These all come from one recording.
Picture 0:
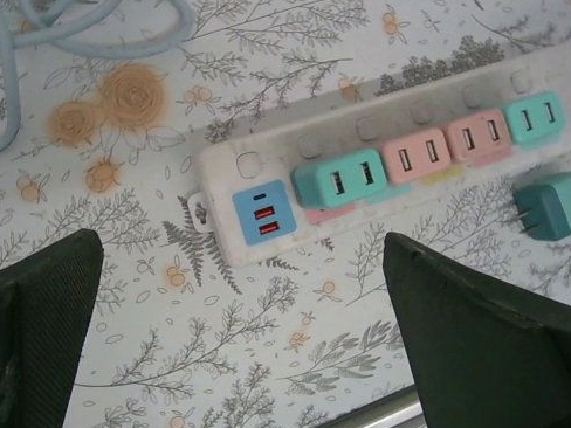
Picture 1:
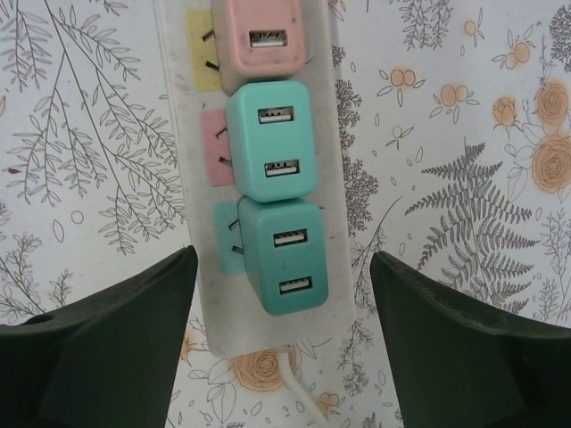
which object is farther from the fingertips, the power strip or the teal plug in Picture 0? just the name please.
The teal plug.
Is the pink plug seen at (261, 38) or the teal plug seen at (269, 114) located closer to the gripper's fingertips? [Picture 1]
The teal plug.
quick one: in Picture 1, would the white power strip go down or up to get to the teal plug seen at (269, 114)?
Up.
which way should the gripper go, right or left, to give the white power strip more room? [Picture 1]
Right.
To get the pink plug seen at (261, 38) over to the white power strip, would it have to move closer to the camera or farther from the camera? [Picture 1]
Farther.
